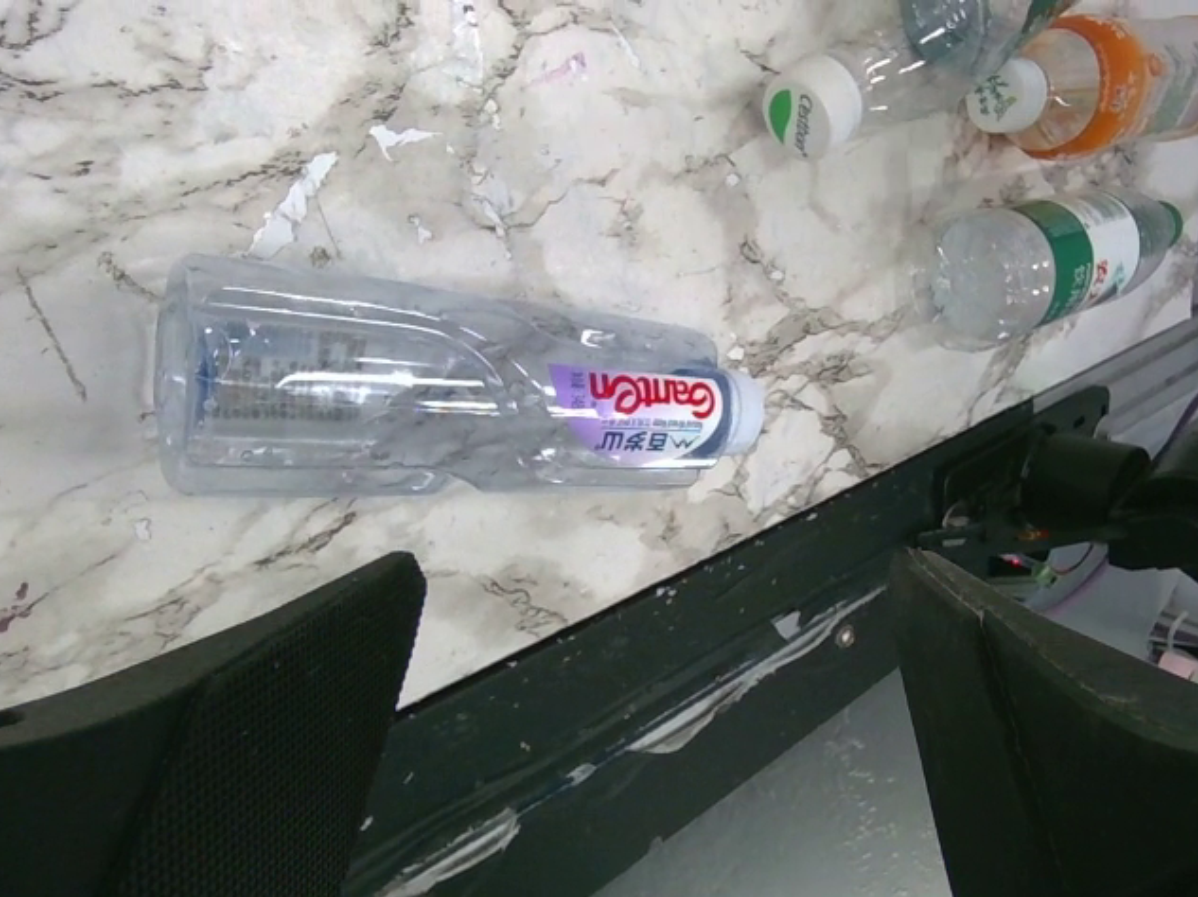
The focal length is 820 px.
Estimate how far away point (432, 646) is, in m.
0.28
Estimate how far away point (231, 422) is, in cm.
18.4
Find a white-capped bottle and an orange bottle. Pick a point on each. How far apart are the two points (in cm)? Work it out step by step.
White-capped bottle: pixel (347, 386), depth ≈ 19.7 cm
Orange bottle: pixel (1117, 80), depth ≈ 36.6 cm
Gap across the image ≈ 31.5 cm
Depth gap = 36.6 - 19.7 = 16.9 cm
Distance = sqrt(gap across the image^2 + depth gap^2) = sqrt(31.5^2 + 16.9^2) = 35.7 cm
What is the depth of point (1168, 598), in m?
0.76
